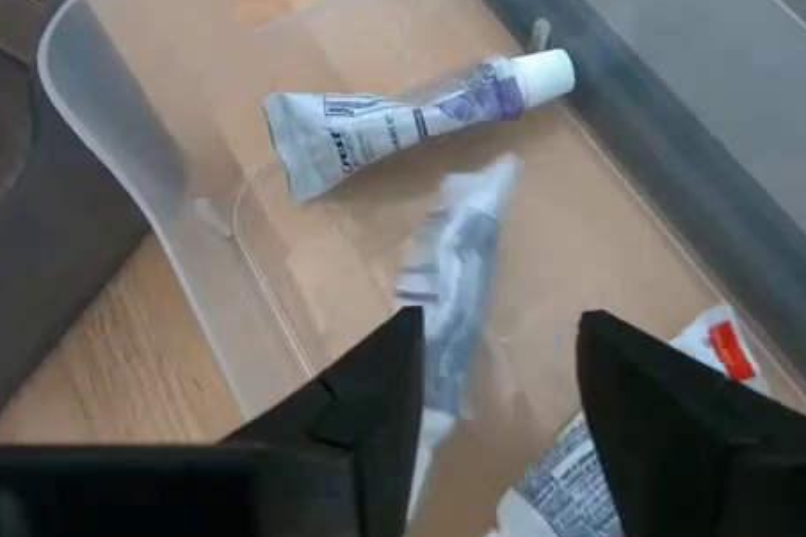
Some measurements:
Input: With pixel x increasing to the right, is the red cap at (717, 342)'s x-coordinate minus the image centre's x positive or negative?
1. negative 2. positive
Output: 2.
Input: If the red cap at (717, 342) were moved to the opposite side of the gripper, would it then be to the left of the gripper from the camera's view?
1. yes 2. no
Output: 1.
